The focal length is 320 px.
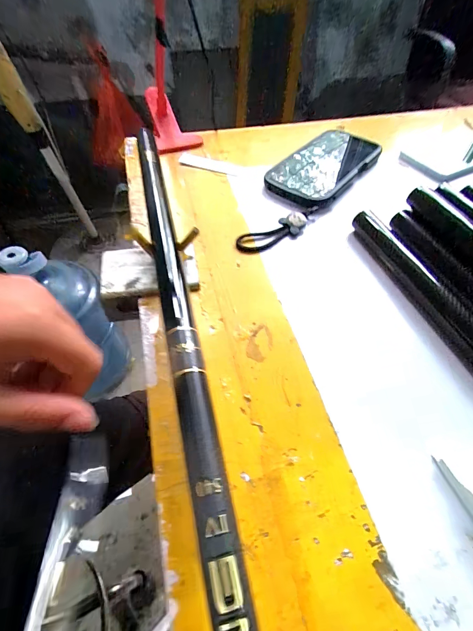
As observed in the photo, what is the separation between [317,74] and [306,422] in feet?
4.487

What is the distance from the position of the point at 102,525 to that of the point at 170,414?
0.759 meters

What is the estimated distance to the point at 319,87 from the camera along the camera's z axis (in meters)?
1.225

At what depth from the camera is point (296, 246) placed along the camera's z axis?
1.051 feet

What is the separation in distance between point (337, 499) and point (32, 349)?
0.597 ft

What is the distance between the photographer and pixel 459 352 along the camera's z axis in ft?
0.792

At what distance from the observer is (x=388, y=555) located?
0.167 meters

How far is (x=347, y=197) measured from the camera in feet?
1.206

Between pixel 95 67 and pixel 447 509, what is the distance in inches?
54.78

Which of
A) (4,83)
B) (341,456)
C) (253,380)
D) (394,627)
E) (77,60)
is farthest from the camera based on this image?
(77,60)

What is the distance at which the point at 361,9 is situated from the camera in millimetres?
904

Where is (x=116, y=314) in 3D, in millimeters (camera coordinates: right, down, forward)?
(-105, -1, 280)

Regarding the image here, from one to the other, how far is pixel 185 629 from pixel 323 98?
5.130ft

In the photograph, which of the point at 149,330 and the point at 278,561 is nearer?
the point at 278,561

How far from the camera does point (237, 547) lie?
5.45 inches

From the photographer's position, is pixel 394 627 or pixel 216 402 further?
pixel 216 402

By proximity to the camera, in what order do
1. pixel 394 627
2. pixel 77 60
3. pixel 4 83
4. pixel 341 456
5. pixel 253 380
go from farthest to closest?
pixel 77 60 → pixel 4 83 → pixel 253 380 → pixel 341 456 → pixel 394 627

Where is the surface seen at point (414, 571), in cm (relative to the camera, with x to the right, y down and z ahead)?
(9.1, 13.0, 16.4)

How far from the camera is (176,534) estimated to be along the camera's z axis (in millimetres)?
170

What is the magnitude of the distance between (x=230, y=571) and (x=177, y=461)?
2.76 inches

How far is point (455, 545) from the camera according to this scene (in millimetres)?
170

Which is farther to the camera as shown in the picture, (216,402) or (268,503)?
(216,402)

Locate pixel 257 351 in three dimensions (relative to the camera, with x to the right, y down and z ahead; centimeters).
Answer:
(1.5, 2.6, 23.8)
